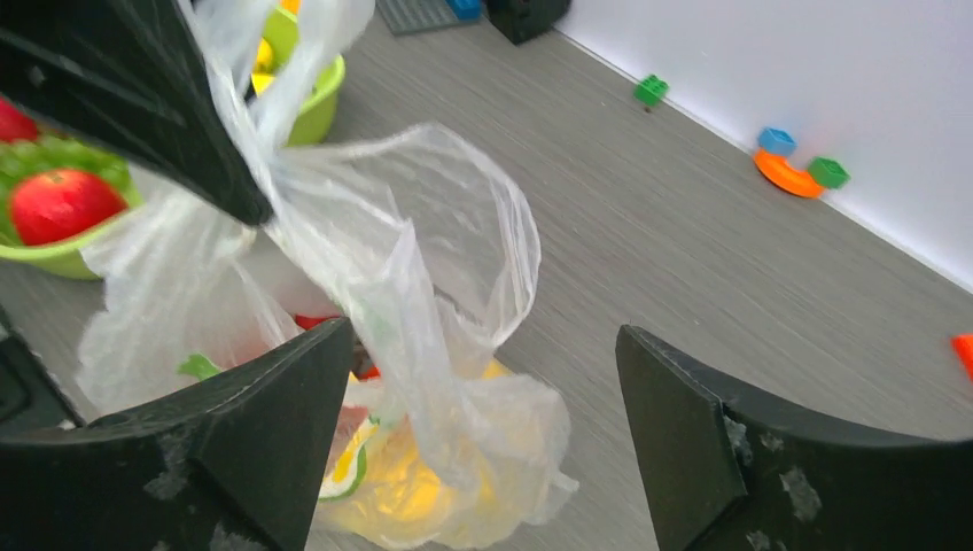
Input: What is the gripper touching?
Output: A translucent white plastic bag
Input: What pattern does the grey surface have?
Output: It has a streaky, wood-grain pattern.
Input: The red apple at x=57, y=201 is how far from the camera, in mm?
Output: Approximately 394mm
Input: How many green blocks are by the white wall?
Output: There are two green blocks by the white wall.
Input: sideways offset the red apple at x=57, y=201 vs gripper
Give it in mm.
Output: Left by 344mm
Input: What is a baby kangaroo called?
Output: A joey
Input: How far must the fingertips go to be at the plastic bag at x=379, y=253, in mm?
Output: Approximately 47mm
